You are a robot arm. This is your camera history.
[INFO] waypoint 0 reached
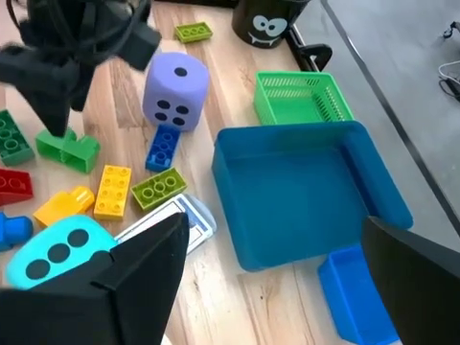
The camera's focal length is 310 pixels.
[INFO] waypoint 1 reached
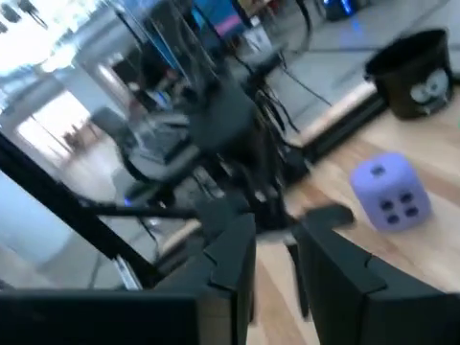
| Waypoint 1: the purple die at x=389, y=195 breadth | 77 millimetres |
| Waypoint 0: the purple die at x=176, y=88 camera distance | 396 millimetres |
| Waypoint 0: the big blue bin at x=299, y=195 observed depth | 480 millimetres |
